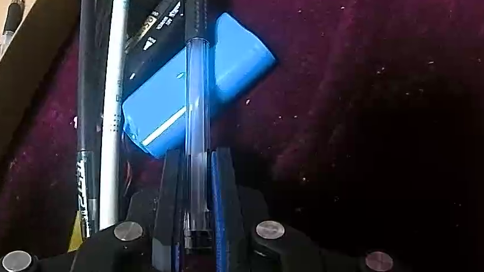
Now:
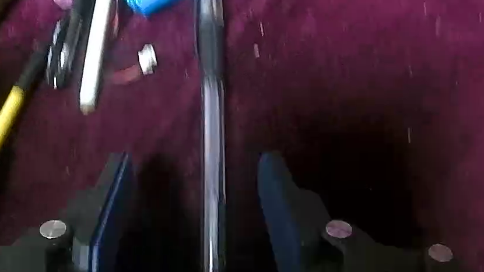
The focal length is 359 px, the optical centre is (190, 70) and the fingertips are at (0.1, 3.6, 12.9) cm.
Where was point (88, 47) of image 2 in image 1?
[100, 200]
